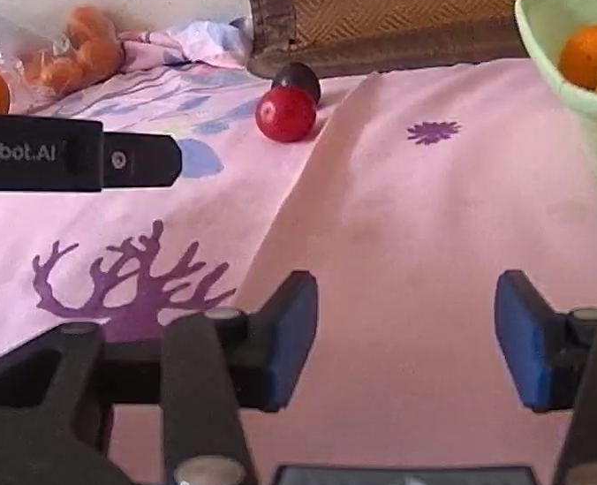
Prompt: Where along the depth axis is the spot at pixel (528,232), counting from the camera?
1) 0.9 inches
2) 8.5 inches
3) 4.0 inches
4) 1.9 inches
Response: 2

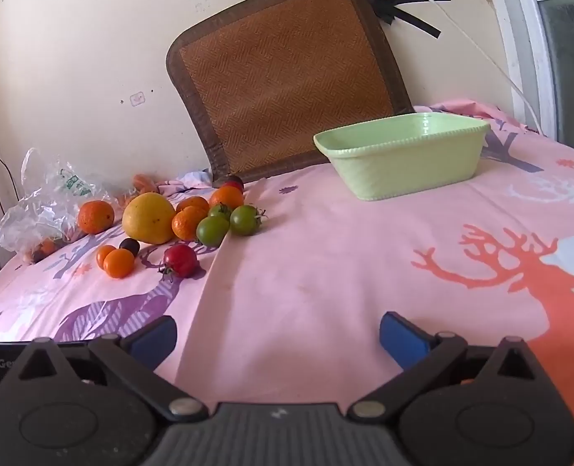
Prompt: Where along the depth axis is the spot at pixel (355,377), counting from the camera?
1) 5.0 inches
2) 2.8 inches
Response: 1

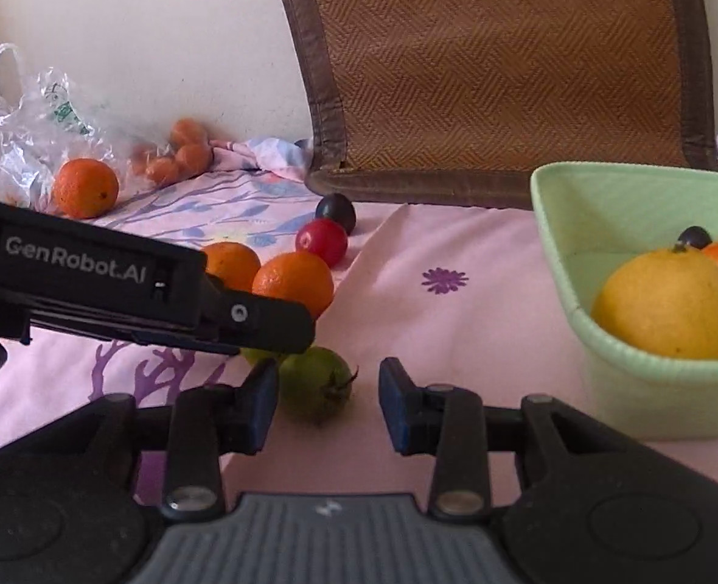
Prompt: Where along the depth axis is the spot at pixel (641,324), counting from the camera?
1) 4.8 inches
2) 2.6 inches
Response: 1

